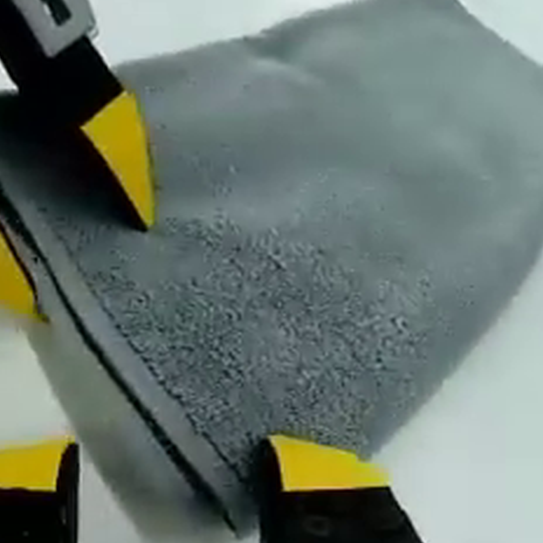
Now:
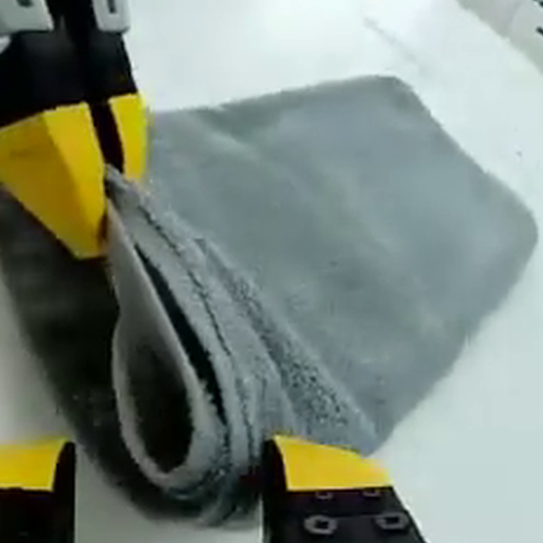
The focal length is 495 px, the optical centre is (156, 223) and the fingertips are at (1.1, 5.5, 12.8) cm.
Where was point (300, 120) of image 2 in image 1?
[342, 37]
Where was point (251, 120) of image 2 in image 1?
[294, 42]
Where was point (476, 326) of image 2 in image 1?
out of view
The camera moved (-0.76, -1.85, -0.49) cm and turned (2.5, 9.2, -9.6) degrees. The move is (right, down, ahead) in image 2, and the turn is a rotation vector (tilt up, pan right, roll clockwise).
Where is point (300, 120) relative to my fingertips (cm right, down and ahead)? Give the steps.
Match in image 1: (342, 37)
Lens distortion: too large to triangulate
Estimated depth ≈ 29.6 cm
Right of the camera ≈ 9.0 cm
Down from the camera ≈ -6.4 cm
Offset = (right, down, depth) − fingertips = (9.0, -6.4, 29.6) − (1.1, 5.5, 12.8) = (7.9, -11.9, 16.8) cm
Between the fingers? no
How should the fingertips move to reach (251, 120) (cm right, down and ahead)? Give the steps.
Match in image 1: (294, 42)
Lens distortion: too large to triangulate
Estimated depth ≈ 27.9 cm
Right of the camera ≈ 5.5 cm
Down from the camera ≈ -6.0 cm
Offset = (right, down, depth) − fingertips = (5.5, -6.0, 27.9) − (1.1, 5.5, 12.8) = (4.4, -11.5, 15.1) cm
Between the fingers? no
